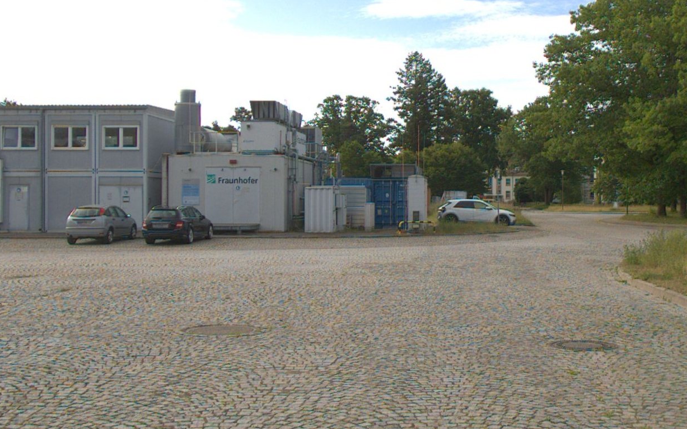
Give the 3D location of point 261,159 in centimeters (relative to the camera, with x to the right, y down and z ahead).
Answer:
(-384, -249, 4306)

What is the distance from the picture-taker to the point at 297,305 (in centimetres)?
1380

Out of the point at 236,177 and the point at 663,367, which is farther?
the point at 236,177

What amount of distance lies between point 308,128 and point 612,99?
979 inches

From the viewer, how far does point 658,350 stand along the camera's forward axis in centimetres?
957

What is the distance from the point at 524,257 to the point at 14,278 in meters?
14.6

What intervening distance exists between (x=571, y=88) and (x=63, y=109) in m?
33.8

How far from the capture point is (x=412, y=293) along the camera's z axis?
15.8 m

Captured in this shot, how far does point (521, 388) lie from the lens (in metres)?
7.51

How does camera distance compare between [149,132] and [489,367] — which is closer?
[489,367]

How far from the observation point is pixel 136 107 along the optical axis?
144ft

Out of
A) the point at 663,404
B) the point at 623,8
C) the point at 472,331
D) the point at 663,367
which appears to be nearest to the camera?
the point at 663,404

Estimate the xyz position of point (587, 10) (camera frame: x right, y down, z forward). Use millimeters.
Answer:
(18315, -14645, 66445)

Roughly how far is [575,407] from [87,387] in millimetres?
3933

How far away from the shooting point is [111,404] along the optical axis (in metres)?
7.08

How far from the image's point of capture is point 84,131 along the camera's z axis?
5026 cm

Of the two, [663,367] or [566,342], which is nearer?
[663,367]

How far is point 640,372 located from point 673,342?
227 centimetres

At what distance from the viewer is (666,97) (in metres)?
55.5

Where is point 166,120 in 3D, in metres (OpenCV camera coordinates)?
(-8.84, -4.51, 46.36)

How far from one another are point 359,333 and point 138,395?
12.7ft

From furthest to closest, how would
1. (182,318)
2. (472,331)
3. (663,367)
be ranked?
(182,318) > (472,331) > (663,367)

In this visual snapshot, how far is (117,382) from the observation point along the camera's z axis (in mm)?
7905
